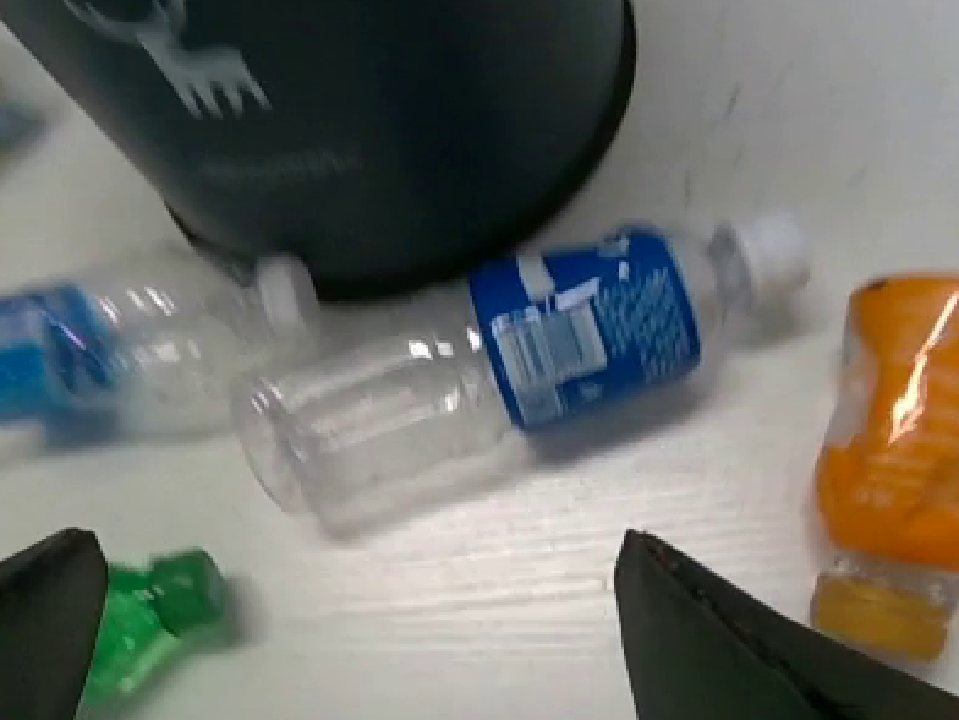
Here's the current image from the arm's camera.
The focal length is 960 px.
1. For a robot that picked up the orange bottle seen at (933, 432), which way would it carry it to reach the blue-labelled bottle seen at (358, 427), left or right in the frame?
Options: left | right
left
2. Is the blue-labelled bottle seen at (358, 427) too wide to fit between gripper fingers that open to 2.8 cm?
Options: Yes | No
Yes
